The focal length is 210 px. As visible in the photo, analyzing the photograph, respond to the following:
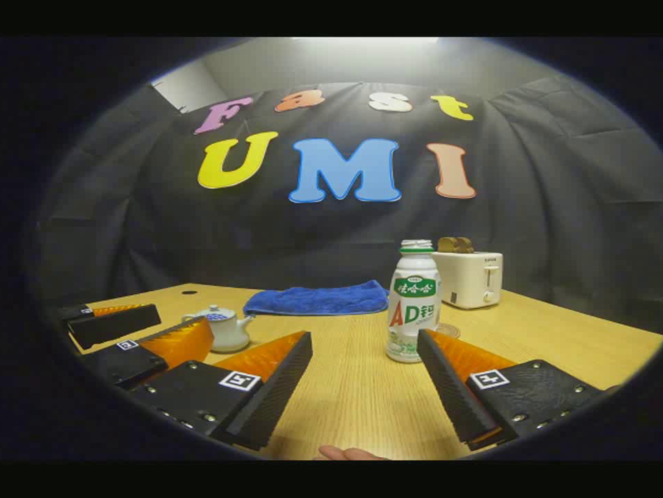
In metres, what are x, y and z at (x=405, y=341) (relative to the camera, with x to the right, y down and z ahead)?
(0.087, 0.123, 0.214)

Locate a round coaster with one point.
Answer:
(446, 330)

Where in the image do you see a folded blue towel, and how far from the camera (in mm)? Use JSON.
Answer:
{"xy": [318, 300], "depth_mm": 455}

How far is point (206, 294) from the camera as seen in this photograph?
0.574 metres

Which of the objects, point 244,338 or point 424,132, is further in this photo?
point 424,132

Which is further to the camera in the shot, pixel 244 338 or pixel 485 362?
pixel 244 338

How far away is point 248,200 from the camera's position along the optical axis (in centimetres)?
66.0

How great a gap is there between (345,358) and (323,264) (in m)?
0.430

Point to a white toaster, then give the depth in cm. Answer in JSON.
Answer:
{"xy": [470, 278], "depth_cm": 39.0}

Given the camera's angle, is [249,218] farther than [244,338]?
Yes

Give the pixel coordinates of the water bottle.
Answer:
(414, 301)

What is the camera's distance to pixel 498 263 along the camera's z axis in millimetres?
379

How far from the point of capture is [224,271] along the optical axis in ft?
2.244

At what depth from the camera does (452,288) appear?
1.373 feet

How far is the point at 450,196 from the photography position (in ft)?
2.033

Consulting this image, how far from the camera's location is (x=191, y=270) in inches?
27.45

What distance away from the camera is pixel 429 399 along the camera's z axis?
0.132 m

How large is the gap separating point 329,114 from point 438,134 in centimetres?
43.1

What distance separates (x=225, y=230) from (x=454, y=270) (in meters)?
0.723

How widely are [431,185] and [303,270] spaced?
21.23 inches

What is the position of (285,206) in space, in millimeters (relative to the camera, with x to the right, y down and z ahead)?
(-150, -157, 653)
